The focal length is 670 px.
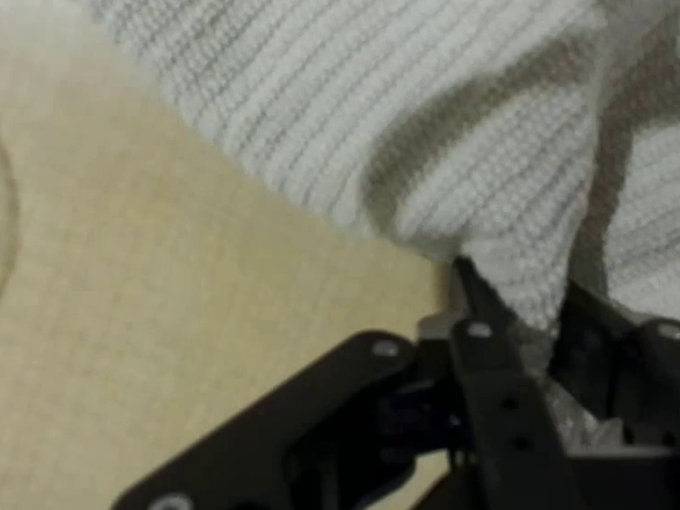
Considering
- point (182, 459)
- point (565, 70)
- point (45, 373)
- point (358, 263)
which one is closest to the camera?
point (182, 459)

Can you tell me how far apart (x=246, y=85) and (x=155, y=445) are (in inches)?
4.21

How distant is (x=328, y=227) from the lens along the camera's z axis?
6.85 inches

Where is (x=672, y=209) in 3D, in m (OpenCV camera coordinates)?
(0.078, -0.011, 0.152)

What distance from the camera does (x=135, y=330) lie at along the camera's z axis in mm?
188

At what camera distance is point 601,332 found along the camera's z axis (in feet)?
0.411

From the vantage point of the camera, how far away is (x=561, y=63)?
0.139 metres

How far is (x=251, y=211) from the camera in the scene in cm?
17.6

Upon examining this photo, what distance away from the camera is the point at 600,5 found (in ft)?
0.449

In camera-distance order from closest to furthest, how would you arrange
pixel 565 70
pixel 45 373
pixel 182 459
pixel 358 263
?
pixel 182 459 < pixel 565 70 < pixel 358 263 < pixel 45 373

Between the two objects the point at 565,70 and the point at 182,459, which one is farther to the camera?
the point at 565,70

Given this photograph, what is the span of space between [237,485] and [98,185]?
0.373ft

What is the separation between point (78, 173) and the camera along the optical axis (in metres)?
0.180

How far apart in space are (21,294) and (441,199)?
11.9 cm

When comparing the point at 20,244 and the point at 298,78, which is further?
the point at 20,244

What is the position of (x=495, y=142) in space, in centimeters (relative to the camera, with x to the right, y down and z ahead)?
(3.4, -2.5, 14.5)

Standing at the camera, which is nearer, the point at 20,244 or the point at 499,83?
the point at 499,83

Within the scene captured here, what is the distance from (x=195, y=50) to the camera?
0.150m

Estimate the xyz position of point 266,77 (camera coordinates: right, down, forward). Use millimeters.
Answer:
(-16, -40, 150)

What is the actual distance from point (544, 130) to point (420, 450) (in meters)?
0.072

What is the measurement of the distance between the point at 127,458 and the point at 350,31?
5.29 inches

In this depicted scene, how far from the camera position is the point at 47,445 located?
7.89 inches

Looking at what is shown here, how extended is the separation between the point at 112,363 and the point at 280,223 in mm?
63
